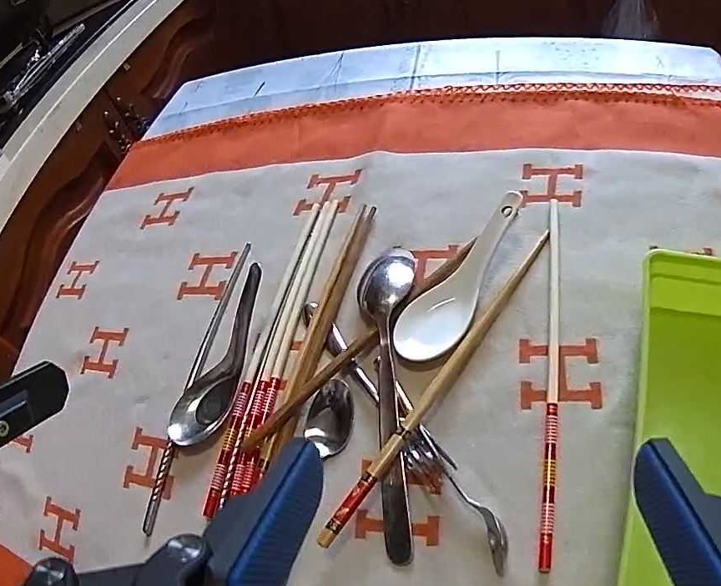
**Question:** Is the spot at pixel column 397, row 173 more than 20 cm from where the picture was taken?
**Answer:** yes

**Question:** Is the spot at pixel column 703, row 264 more than 40 cm from where the picture was taken?
**Answer:** no

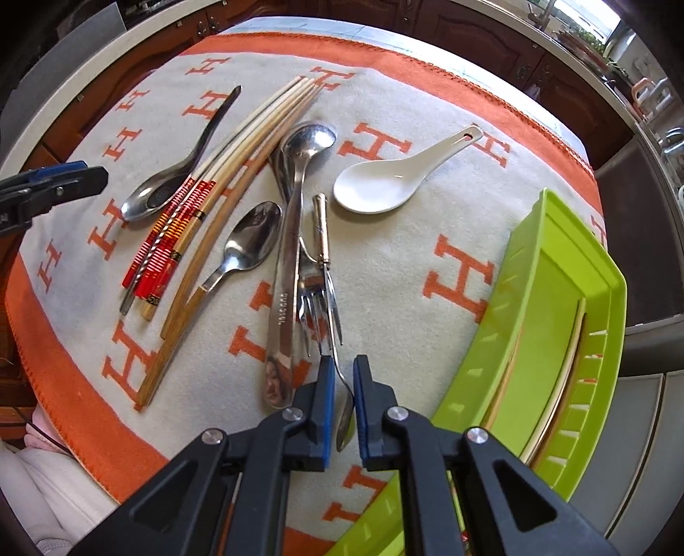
**Question:** Is the spot at pixel column 355, row 376 more than 20 cm from where the picture was taken?
**Answer:** no

**Question:** Is the spot at pixel column 521, row 177 more than 50 cm from where the picture was taken?
**Answer:** no

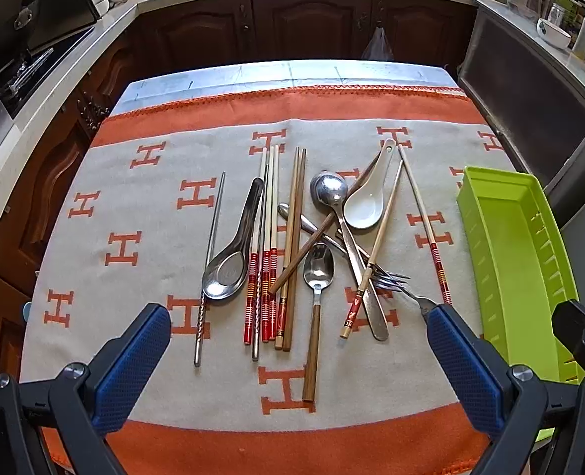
**Question:** Is the spot at pixel column 172, row 220 more than 20 cm from where the picture was taken?
**Answer:** yes

**Question:** Is the spot at pixel column 352, row 133 more than 21 cm from where the picture was taken?
**Answer:** yes

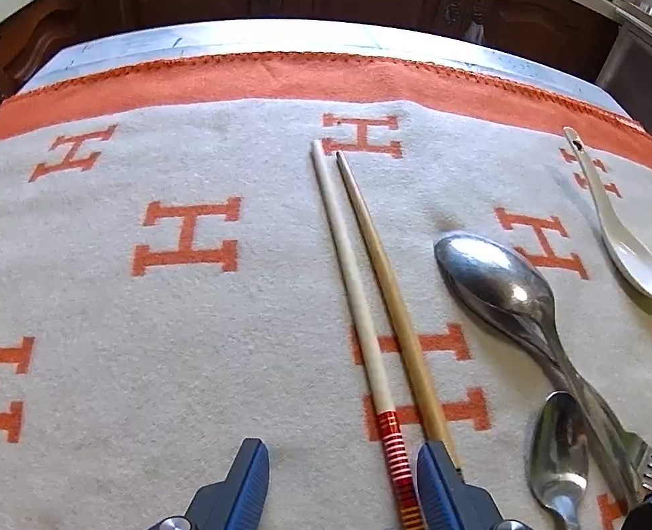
**Question:** Is the spot at pixel column 550, row 270 more than 23 cm from where the picture was taken?
**Answer:** no

**Question:** Is the spot at pixel column 470, row 200 more than 9 cm from where the picture was taken?
**Answer:** yes

